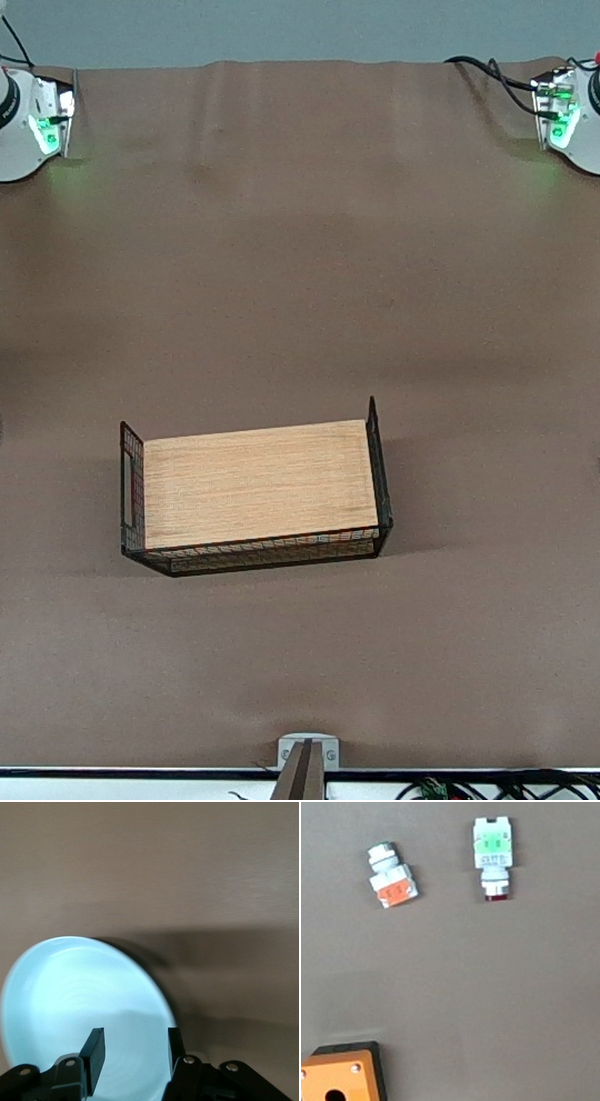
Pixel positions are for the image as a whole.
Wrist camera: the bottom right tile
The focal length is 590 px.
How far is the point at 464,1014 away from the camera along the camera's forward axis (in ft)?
2.11

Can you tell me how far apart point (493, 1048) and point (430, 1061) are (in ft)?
0.24

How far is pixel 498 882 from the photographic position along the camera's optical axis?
581 millimetres

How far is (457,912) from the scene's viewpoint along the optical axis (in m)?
0.62

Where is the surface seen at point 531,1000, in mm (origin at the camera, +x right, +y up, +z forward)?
(89, -53, 632)

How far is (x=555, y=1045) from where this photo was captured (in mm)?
638

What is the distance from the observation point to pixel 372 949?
2.107 ft

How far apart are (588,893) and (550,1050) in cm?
17.7

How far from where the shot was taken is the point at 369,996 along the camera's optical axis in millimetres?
653

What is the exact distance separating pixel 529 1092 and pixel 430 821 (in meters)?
0.32

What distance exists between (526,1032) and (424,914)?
17.0 cm

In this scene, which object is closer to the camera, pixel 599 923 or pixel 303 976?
pixel 599 923

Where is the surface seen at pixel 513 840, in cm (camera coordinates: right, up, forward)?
(6.6, 11.5, 60.3)

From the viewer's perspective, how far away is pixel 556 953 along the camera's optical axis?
0.62 m

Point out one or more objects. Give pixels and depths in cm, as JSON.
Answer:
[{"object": "red button", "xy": [495, 854], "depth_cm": 57.4}]

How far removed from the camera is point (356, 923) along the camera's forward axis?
2.097 ft

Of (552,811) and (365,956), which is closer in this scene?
(552,811)
